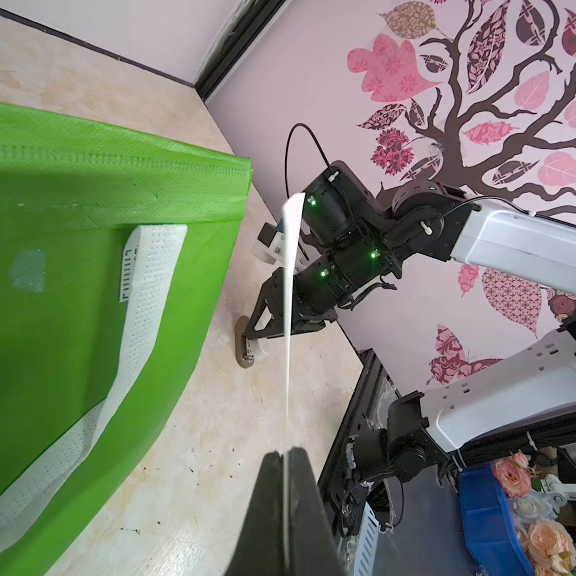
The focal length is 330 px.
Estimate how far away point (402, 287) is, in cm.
76.2
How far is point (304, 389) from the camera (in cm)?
54.0
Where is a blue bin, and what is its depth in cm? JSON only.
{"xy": [495, 550], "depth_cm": 65.1}
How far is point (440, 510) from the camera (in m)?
0.690
